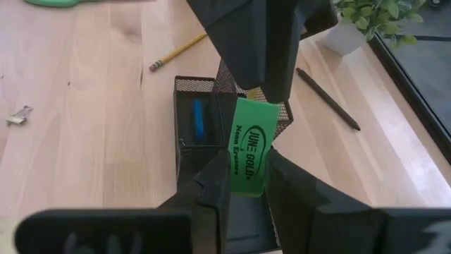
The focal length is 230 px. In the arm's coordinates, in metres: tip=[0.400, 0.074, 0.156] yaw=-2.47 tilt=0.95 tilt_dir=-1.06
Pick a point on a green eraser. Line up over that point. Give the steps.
Green eraser: pixel (248, 145)
Going straight down, the gripper lands at: (246, 165)
Gap right in the picture ≈ -0.003 m
Gap up in the picture ≈ 0.003 m
Picture right, in the arm's axes = (cos(yaw), sin(yaw)) = (cos(-2.47), sin(-2.47)) = (-0.783, -0.622)
Picture up, in the arm's axes = (-sin(yaw), cos(yaw)) = (0.622, -0.783)
Move = gap right × picture right + gap up × picture up = -0.003 × (-0.783, -0.622) + 0.003 × (0.622, -0.783) = (0.004, 0.000) m
Goal = tip + move = (0.400, 0.074) + (0.004, 0.000) = (0.404, 0.074) m
Length of the move = √(0.004² + 0.000²) = 0.004 m
Lined up to begin with (within 0.02 m)? 0.004 < 0.02, so yes
